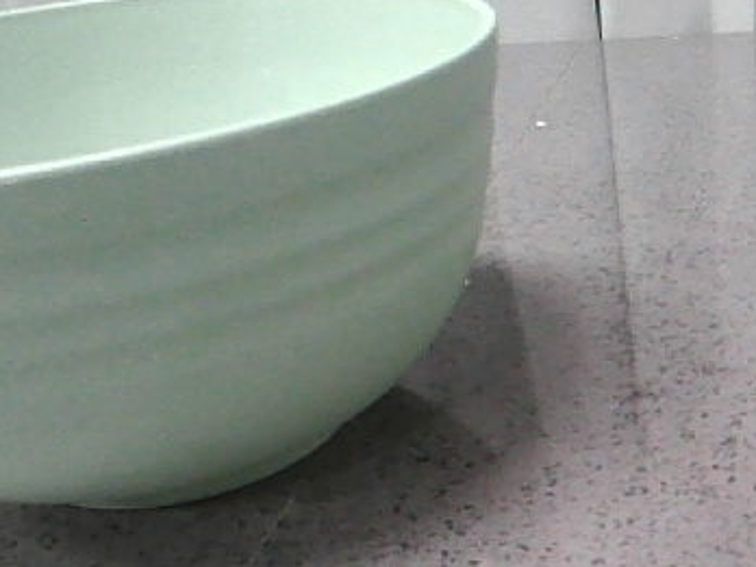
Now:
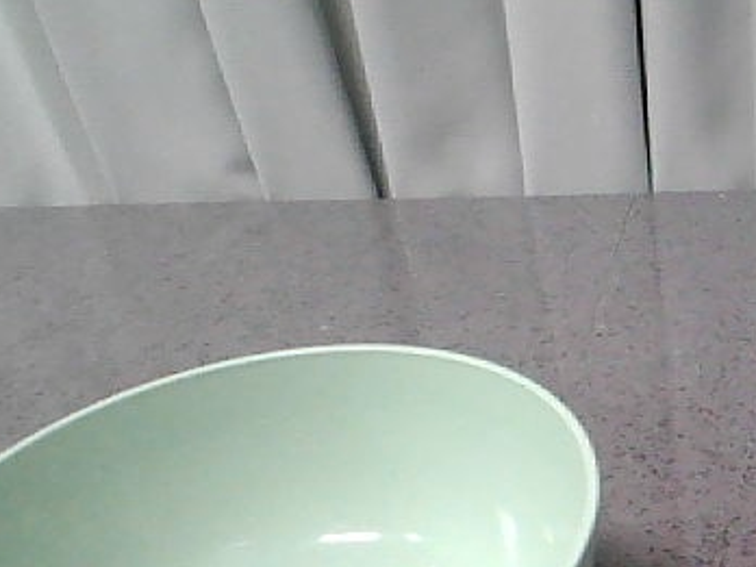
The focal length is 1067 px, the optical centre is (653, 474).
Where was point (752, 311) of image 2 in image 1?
[705, 108]
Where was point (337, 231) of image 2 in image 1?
hidden
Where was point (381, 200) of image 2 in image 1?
hidden
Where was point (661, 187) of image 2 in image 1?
[611, 35]
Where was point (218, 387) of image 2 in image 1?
[71, 26]
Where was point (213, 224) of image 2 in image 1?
hidden
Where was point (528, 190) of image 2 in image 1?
hidden
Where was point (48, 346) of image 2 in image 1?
out of view
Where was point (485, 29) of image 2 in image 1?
out of view
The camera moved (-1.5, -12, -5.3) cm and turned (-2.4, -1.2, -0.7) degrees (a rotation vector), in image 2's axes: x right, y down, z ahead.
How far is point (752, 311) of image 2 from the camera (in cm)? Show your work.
In image 1: (705, 108)
Lens distortion: small
Corrected for the turn = (705, 108) rotated by (2.4, 1.2, 0.7) degrees = (733, 58)
Parallax in y = 58 - 311 = -253 px
Pixels from centre = 58 - 474 = -416 px
Depth = (focal length * move down - pixels from centre * move ahead) / parallax = (1067 * (-12) - (-416) * (-5.3)) / (-253) = (-12804 - 2204.8) / (-253) = -15008.8 / (-253) = 59.3 cm
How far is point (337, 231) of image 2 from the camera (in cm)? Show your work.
In image 1: hidden, so can't triangulate
Depth by eye ≈ 73.2 cm
